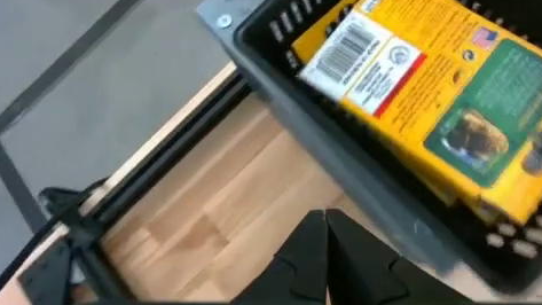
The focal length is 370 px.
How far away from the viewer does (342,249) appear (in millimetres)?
79

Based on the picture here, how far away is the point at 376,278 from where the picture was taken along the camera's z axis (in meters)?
0.065

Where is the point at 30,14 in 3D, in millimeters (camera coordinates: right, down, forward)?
(-1050, -603, 1679)

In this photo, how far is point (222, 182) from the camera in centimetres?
34.5

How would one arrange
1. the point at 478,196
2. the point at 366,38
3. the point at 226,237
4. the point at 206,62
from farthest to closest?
the point at 206,62
the point at 226,237
the point at 366,38
the point at 478,196

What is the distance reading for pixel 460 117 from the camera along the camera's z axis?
144 millimetres

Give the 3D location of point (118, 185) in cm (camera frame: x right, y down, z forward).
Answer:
(-14.4, 3.1, 35.8)

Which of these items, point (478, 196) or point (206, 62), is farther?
point (206, 62)

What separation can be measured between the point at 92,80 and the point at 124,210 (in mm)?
1305

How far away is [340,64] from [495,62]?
6.2cm

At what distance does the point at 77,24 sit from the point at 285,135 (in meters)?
1.582

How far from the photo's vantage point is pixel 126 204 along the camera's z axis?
361 mm

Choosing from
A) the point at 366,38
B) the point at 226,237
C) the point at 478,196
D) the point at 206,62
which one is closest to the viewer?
the point at 478,196

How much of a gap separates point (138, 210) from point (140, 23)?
4.304 ft

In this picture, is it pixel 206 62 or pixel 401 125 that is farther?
pixel 206 62

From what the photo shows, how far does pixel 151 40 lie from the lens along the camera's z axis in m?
1.456

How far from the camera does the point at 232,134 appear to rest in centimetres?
35.2

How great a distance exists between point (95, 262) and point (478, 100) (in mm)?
341

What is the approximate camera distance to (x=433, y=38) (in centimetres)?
15.2

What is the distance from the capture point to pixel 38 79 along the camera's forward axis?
159.0 centimetres

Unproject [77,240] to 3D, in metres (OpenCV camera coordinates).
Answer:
(-0.180, 0.082, 0.352)

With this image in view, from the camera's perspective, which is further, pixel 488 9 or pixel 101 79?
pixel 101 79
